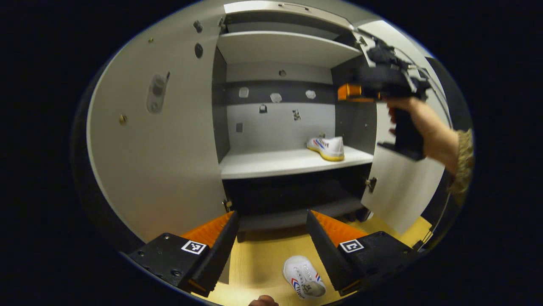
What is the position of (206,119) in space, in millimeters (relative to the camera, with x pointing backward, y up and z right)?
(-216, 72, -116)

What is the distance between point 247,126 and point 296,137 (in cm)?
19.5

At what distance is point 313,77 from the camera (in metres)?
0.453

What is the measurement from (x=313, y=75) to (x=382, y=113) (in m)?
0.329

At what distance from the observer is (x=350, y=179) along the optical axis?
0.468 metres

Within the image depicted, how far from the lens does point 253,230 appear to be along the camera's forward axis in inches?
13.22

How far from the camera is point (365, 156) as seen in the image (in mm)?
359

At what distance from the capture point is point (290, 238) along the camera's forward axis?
41.0 centimetres

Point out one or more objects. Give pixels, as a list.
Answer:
- floor [263, 259]

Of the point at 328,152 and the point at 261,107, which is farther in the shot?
the point at 261,107

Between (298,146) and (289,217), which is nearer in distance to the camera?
(289,217)

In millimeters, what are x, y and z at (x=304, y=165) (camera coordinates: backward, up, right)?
(-334, -30, 85)

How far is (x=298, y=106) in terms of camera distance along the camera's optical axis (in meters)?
0.487

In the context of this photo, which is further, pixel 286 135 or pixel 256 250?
pixel 286 135

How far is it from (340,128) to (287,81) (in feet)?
0.994

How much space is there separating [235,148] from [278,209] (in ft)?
0.996

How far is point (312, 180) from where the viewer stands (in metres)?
0.581

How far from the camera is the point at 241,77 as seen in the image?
0.424 metres
